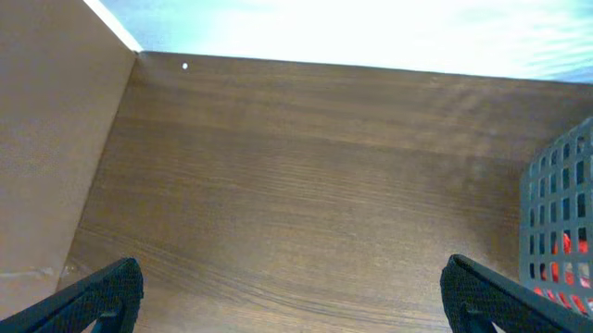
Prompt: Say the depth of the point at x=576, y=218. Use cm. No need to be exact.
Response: 31 cm

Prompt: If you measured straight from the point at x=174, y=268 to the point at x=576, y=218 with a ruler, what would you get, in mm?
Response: 523 mm

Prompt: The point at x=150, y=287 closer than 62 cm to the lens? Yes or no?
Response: Yes

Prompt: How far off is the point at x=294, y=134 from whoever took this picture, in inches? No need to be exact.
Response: 20 in

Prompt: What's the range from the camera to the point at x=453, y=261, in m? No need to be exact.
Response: 0.09 m

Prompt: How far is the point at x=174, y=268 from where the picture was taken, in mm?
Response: 472 mm

